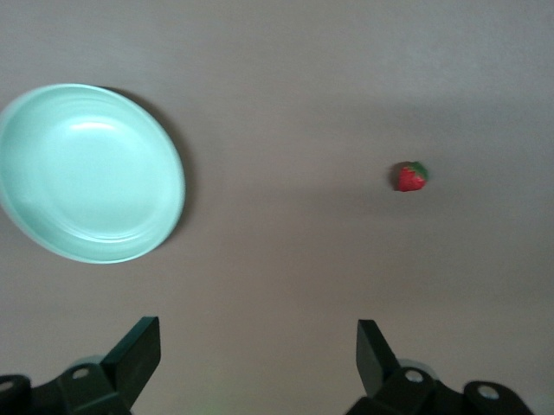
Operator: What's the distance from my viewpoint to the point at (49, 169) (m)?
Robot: 0.373
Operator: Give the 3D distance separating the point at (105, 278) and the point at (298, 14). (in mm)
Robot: 384
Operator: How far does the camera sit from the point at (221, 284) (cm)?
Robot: 43.6
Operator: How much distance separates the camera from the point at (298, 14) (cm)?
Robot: 33.4
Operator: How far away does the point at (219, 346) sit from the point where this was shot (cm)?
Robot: 46.9
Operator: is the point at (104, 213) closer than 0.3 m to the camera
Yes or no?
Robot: No
